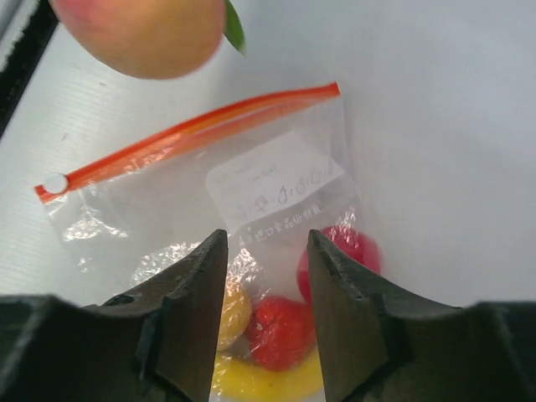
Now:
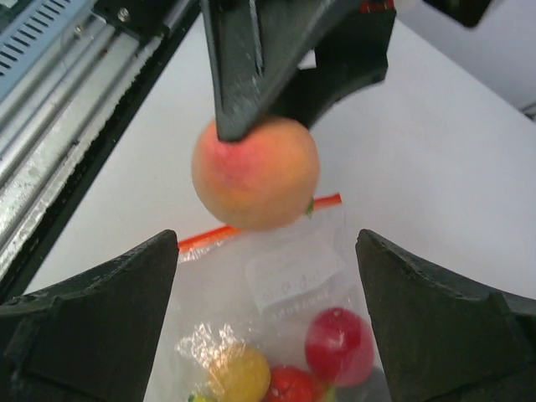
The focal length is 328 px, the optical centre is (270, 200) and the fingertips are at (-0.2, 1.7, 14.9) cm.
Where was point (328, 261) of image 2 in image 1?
[316, 167]
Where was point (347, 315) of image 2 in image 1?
[344, 234]
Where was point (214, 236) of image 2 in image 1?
[160, 142]
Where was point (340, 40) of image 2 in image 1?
out of view
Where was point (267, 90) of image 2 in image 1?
out of view
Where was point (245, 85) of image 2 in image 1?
out of view
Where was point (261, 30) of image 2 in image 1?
out of view
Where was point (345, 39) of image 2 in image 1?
out of view
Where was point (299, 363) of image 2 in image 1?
[289, 293]
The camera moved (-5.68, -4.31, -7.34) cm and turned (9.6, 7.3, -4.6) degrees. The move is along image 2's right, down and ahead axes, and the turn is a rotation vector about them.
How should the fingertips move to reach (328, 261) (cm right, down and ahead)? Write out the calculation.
Match in image 1: (316, 167)
Lens distortion: small
Without the rotation = (316, 167) rotated by (-9.6, -7.3, 4.6) degrees = (274, 224)
Parallax in x = 274 - 328 = -54 px
Pixels from centre = 274 - 270 = 4 px
Depth = (focal length * move right - pixels from centre * move ahead) / parallax = (328 * (-5.68) - 4 * (-7.34)) / (-54) = (-1863.04 - (-29.36)) / (-54) = -1833.68 / (-54) = 34.0 cm
Right of the camera = (x - centre x) * depth / focal length = (328 - 270) * 34.0 / 328 = 6.0 cm
Down from the camera = (y - centre y) * depth / focal length = (261 - 200) * 34.0 / 328 = 6.3 cm
Offset = (right, down, depth) - fingertips = (6.0, 6.3, 34.0) - (-0.2, 1.7, 14.9) = (6.2, 4.6, 19.1) cm
Between the fingers? no
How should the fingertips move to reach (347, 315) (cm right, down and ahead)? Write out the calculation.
Match in image 1: (344, 234)
Lens distortion: small
Without the rotation = (344, 234) rotated by (-9.6, -7.3, 4.6) degrees = (298, 294)
Parallax in x = 298 - 347 = -49 px
Pixels from centre = 298 - 270 = 28 px
Depth = (focal length * move right - pixels from centre * move ahead) / parallax = (328 * (-5.68) - 28 * (-7.34)) / (-49) = (-1863.04 - (-205.52)) / (-49) = -1657.52 / (-49) = 33.8 cm
Right of the camera = (x - centre x) * depth / focal length = (347 - 270) * 33.8 / 328 = 7.9 cm
Down from the camera = (y - centre y) * depth / focal length = (315 - 200) * 33.8 / 328 = 11.9 cm
Offset = (right, down, depth) - fingertips = (7.9, 11.9, 33.8) - (-0.2, 1.7, 14.9) = (8.1, 10.2, 18.9) cm
Between the fingers? no
